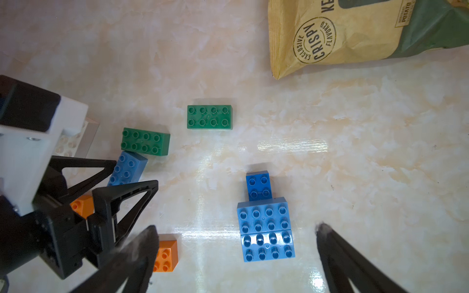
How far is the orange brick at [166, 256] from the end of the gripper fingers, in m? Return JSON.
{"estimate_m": 0.195}
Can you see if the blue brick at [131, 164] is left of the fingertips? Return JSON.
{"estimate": true}
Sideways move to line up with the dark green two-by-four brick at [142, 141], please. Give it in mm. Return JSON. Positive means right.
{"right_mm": -138}
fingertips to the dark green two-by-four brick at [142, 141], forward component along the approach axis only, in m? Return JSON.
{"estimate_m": 0.151}
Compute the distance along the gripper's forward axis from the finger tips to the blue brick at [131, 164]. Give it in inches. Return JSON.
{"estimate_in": 5.1}
